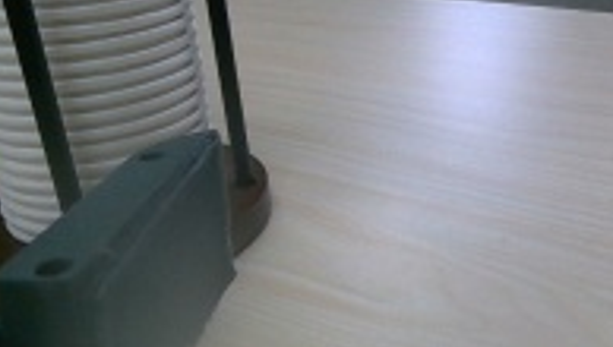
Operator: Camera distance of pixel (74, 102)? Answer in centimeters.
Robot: Around 21.8 cm.
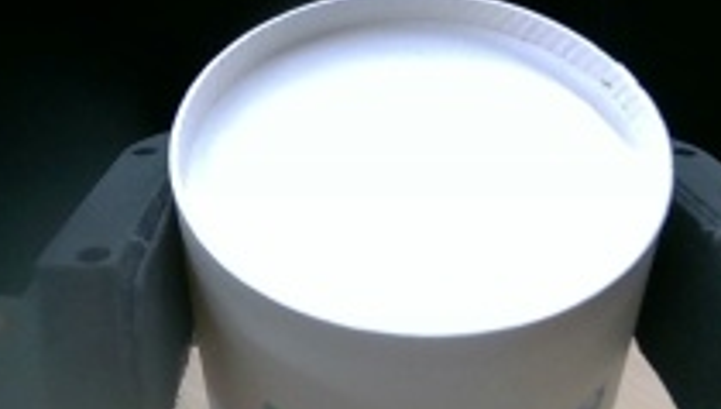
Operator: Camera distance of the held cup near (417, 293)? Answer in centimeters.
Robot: Around 7.2 cm.
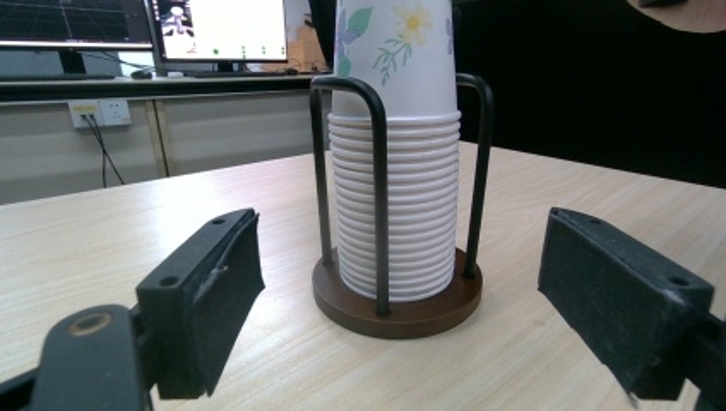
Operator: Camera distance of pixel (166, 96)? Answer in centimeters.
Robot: Around 132.9 cm.
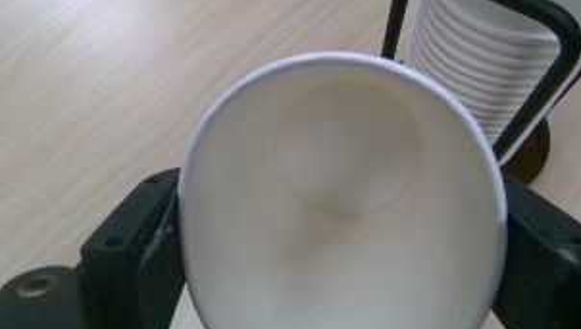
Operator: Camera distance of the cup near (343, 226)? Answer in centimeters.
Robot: Around 11.6 cm.
